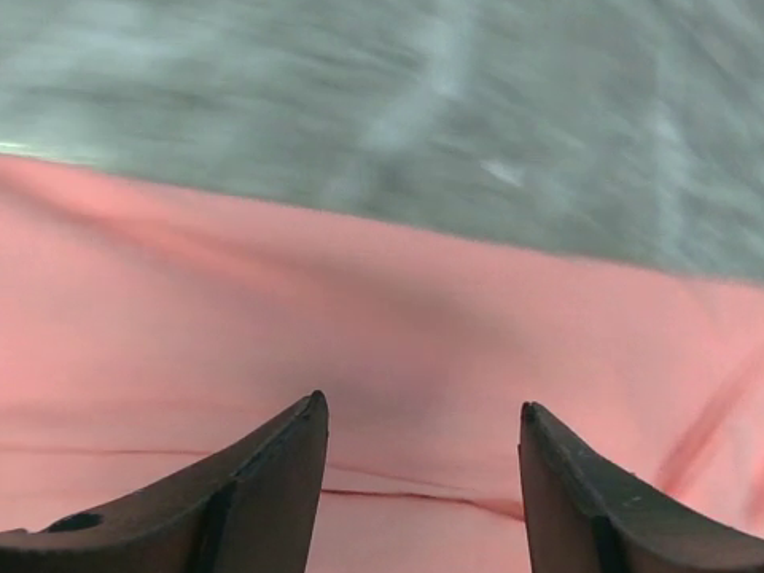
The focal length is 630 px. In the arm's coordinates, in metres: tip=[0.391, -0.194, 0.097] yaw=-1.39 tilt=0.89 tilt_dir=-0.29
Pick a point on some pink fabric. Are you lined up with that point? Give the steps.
Pink fabric: pixel (132, 323)
Where the gripper would land if lowered vertically: (317, 365)
Error right in the picture ≈ -0.059 m
Error up in the picture ≈ 0.017 m
Picture right, in the arm's axes = (cos(yaw), sin(yaw)) = (cos(-1.39), sin(-1.39)) = (0.180, -0.984)
Picture up, in the arm's axes = (-sin(yaw), cos(yaw)) = (0.984, 0.180)
Move = error right × picture right + error up × picture up = -0.059 × (0.180, -0.984) + 0.017 × (0.984, 0.180) = (0.006, 0.061) m
Goal = tip + move = (0.391, -0.194) + (0.006, 0.061) = (0.397, -0.133) m
Distance to move = √(0.006² + 0.061²) = 0.061 m
Lined up (within 0.02 m)? 0.061 ≥ 0.02, so no
